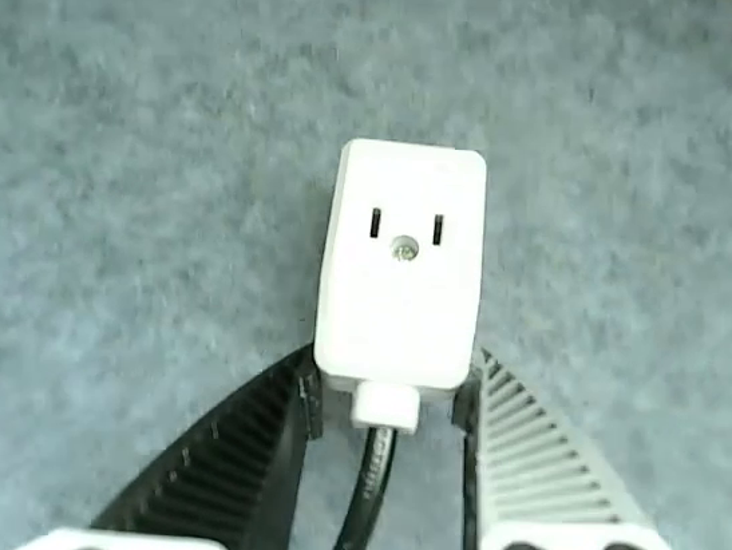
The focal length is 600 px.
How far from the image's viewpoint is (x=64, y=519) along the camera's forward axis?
0.460 ft

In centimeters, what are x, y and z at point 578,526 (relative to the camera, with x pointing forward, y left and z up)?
(7.7, -2.7, -3.2)

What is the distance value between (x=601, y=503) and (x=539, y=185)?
8.4cm

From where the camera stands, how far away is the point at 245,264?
5.68 inches

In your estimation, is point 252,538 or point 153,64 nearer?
point 252,538

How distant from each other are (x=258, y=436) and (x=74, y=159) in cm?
8.7

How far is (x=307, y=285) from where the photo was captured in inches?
5.70

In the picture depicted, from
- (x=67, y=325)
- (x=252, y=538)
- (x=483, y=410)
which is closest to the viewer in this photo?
(x=252, y=538)

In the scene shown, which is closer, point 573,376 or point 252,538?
point 252,538

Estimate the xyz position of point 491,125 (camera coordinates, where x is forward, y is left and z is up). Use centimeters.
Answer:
(14.8, -3.1, 3.7)

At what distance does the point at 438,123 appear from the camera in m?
0.15

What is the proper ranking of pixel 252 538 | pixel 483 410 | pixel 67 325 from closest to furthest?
pixel 252 538, pixel 483 410, pixel 67 325

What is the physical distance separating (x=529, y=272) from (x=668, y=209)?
0.126 ft

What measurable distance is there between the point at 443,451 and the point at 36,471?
0.10 m

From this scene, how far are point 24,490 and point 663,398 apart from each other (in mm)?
152

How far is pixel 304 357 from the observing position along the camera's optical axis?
4.83 inches

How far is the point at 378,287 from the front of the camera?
11.3 centimetres

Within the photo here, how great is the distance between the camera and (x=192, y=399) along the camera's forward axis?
0.466 feet

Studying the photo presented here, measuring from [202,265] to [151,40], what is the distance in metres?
0.06

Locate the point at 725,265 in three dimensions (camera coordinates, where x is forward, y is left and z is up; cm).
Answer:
(14.9, -8.9, 0.2)

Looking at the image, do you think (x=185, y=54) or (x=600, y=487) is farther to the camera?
(x=185, y=54)

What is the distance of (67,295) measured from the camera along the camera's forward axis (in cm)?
14.3

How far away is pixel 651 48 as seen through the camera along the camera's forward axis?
0.500ft
